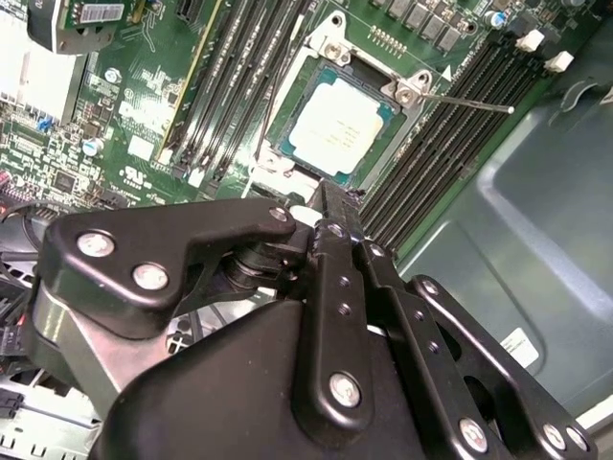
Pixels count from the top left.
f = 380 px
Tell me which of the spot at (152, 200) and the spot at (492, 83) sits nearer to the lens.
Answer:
the spot at (492, 83)
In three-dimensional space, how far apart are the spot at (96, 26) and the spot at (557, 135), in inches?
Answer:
8.8 inches
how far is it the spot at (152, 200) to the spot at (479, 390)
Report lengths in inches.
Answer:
8.4 inches
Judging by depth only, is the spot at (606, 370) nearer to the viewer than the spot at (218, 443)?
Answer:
no
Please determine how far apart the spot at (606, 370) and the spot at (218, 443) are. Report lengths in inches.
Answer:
5.3 inches
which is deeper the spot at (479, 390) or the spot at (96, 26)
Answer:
the spot at (96, 26)
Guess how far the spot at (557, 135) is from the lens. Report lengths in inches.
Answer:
7.7 inches
